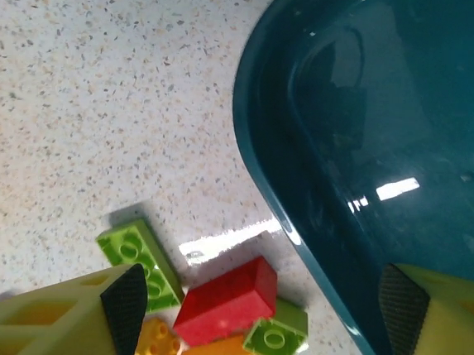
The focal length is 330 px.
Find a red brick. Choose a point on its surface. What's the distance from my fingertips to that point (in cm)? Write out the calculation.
Where the fingertips would meet: pixel (262, 280), depth: about 9.3 cm
Red brick: pixel (227, 301), depth: about 18.7 cm
Forward = object depth - fingertip depth = 18.7 - 9.3 = 9.4 cm
Right of the fingertips: about -1.9 cm
Down from the fingertips: about 4.8 cm
Total distance = sqrt(forward^2 + right^2 + down^2) = sqrt(9.4^2 + (-1.9)^2 + 4.8^2) = 10.7 cm
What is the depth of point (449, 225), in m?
0.18
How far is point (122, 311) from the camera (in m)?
0.08
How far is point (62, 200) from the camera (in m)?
0.21
